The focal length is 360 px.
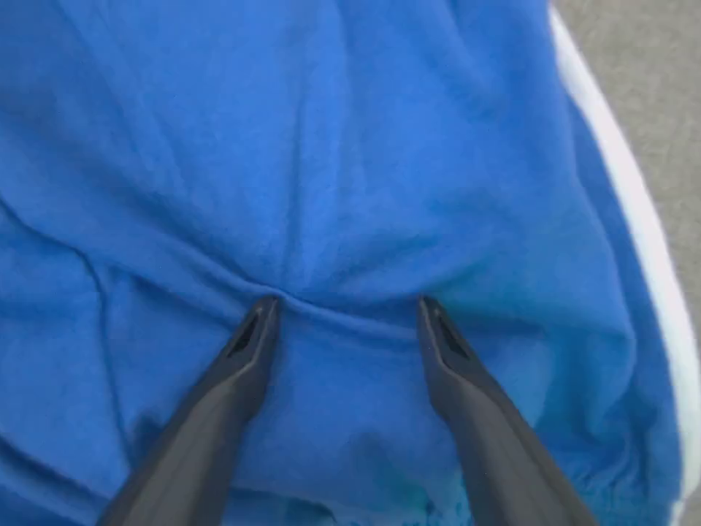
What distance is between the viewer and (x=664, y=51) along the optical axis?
0.143 metres

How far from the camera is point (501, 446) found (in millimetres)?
65

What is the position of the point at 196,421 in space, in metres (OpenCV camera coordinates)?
(-0.029, 0.030, 0.068)

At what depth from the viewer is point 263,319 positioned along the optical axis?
3.67 inches

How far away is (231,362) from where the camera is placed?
8.1cm

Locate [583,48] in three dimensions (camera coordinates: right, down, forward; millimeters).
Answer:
(88, -81, 134)

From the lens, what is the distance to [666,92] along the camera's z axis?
14.0 cm

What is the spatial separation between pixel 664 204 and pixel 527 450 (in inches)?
5.05

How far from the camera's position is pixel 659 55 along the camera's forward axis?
0.142 metres

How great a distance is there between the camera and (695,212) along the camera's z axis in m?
0.139

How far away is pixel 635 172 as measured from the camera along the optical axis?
0.440 ft

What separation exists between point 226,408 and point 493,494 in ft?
0.170

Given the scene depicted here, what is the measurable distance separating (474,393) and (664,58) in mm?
165

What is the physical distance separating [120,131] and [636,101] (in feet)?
0.593

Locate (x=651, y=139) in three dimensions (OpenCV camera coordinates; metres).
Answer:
(0.116, -0.048, 0.137)

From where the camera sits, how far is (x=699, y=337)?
5.44 inches
